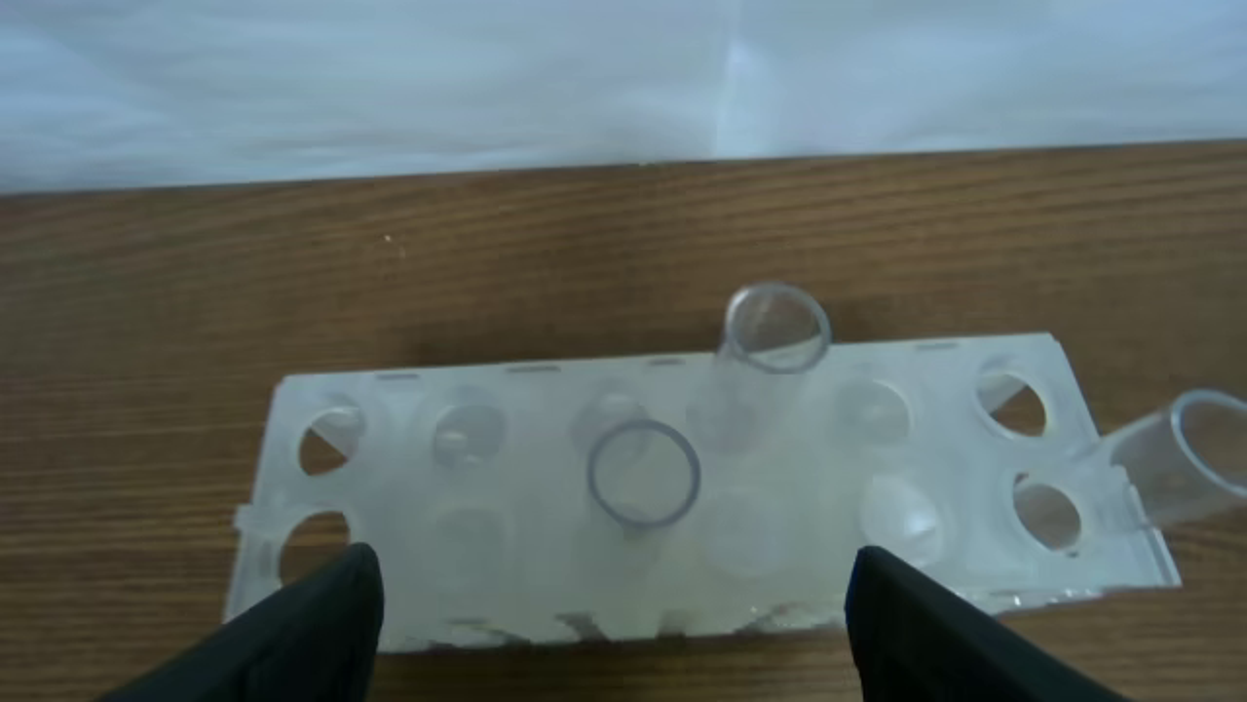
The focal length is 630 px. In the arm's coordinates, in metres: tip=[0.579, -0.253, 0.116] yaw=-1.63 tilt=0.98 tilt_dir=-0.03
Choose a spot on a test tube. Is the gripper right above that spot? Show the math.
Test tube: pixel (721, 418)
Where the gripper would land: (617, 613)
Error right in the picture ≈ 0.022 m
Error up in the picture ≈ 0.040 m
Picture right, in the arm's axes = (cos(yaw), sin(yaw)) = (cos(-1.63), sin(-1.63)) = (-0.059, -0.998)
Picture up, in the arm's axes = (-sin(yaw), cos(yaw)) = (0.998, -0.059)
Move = error right * picture right + error up * picture up = 0.022 * (-0.059, -0.998) + 0.040 * (0.998, -0.059) = (0.039, -0.024) m
Target = tip + move = (0.579, -0.253) + (0.039, -0.024) = (0.618, -0.277) m
Distance to move = sqrt(0.039^2 + (-0.024)^2) = 0.046 m
Lined up (within 0.02 m)? 0.046 >= 0.02, so no
